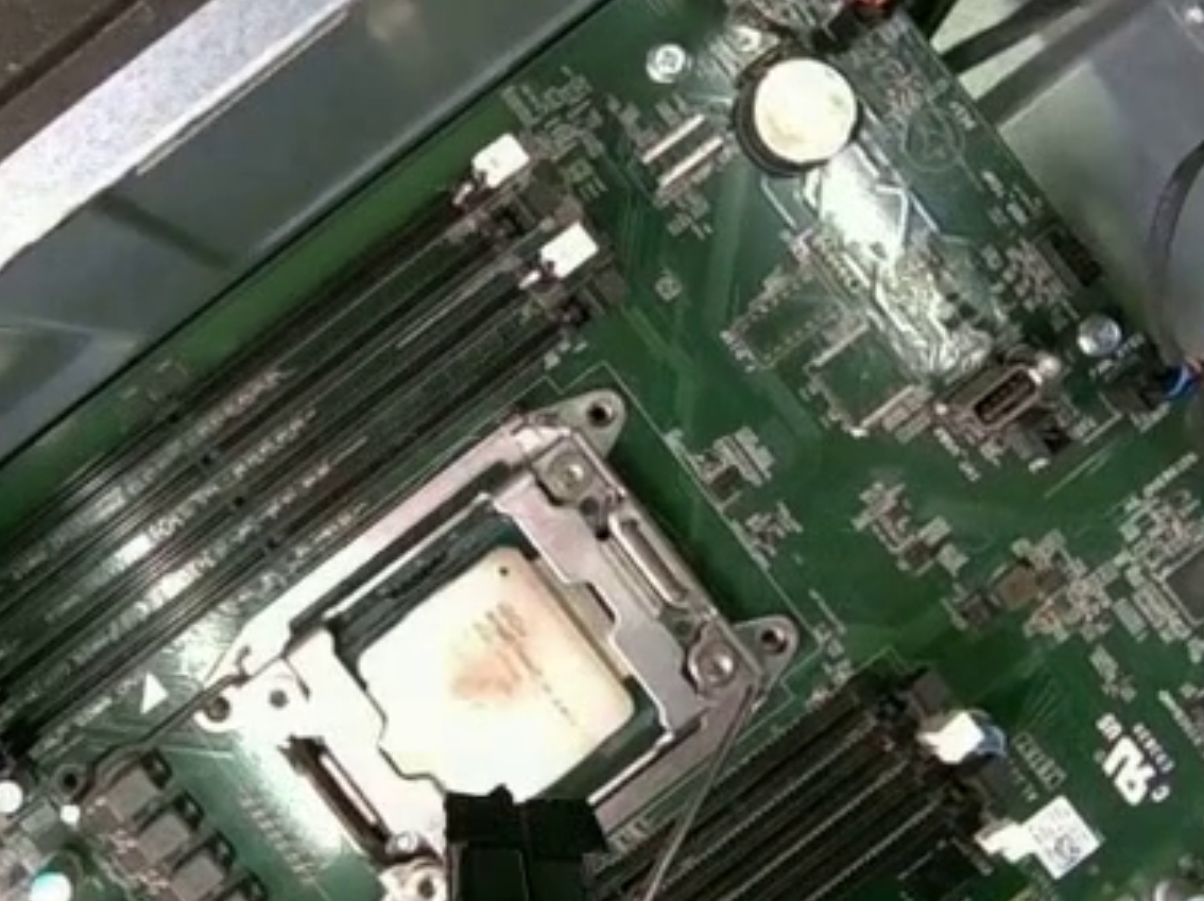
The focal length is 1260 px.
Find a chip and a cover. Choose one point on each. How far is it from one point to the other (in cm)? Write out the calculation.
Chip: at (492, 673), depth: about 23.8 cm
Cover: at (259, 705), depth: about 24.2 cm
Offset in the image plane: about 4.5 cm
Depth offset = 24.2 - 23.8 = 0.4 cm
Distance = sqrt(offset in the image plane^2 + depth offset^2) = sqrt(4.5^2 + 0.4^2) = 4.5 cm
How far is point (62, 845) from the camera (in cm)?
24.5
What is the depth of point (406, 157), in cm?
24.3
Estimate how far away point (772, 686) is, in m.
0.25
